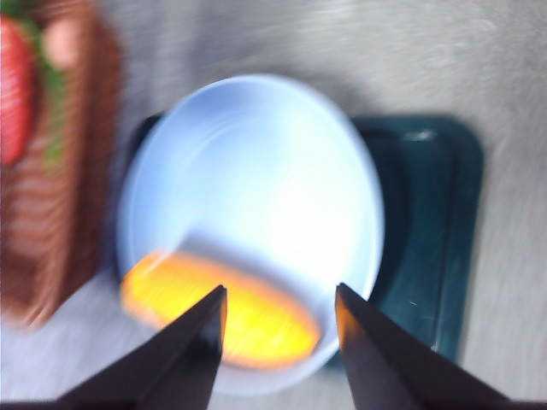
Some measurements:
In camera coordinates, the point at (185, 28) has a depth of 31.3 centimeters.
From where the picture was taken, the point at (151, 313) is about 24.7 centimeters away.
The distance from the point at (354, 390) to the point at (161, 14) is 33.1 centimeters.
